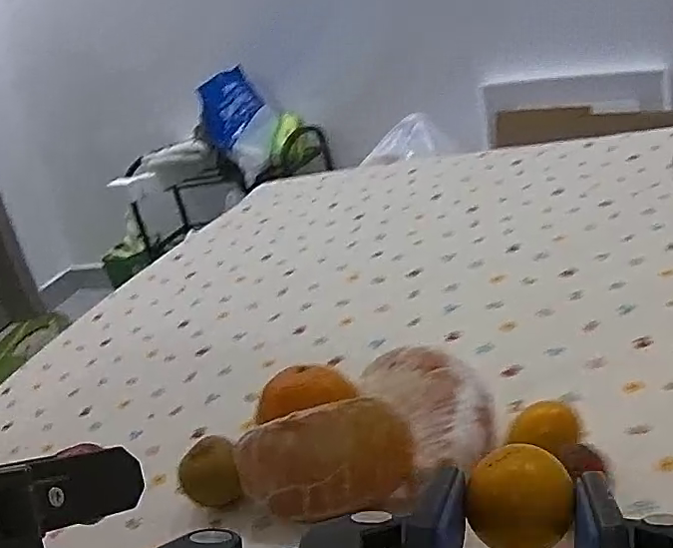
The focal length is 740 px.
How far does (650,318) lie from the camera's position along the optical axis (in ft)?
1.001

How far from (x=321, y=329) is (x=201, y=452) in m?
0.130

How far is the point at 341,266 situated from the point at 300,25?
164.8cm

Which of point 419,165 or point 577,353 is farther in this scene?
point 419,165

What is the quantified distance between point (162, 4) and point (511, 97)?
3.652ft

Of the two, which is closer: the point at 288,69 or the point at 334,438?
the point at 334,438

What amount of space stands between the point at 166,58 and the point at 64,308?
1.137 m

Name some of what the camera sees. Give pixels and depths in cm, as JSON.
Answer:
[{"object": "small orange", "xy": [519, 500], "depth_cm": 12.0}]

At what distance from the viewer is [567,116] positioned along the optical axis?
5.537ft

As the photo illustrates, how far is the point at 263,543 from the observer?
0.252m

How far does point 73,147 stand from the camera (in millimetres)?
2567

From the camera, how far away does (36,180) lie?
2.742 m

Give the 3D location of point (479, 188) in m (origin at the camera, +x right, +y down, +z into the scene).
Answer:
(0.100, -0.061, 0.519)

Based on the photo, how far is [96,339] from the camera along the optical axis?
1.539ft

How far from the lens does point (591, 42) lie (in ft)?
5.335

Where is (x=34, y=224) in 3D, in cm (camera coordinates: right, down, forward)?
(-121.3, -20.2, 278.3)

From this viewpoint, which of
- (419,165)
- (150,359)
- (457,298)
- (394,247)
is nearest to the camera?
(457,298)

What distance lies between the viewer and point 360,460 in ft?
0.790
